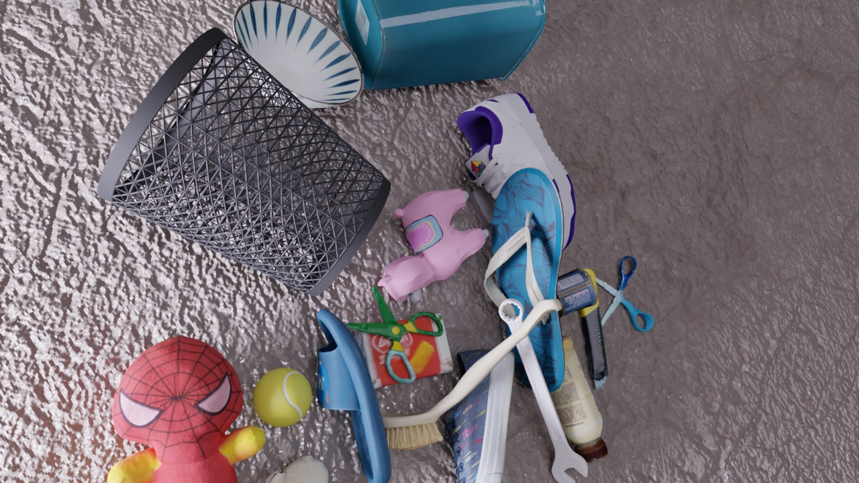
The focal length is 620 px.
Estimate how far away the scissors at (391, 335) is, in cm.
74.9
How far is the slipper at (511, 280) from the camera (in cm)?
78.8
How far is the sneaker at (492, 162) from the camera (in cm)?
84.6
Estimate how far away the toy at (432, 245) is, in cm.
80.8
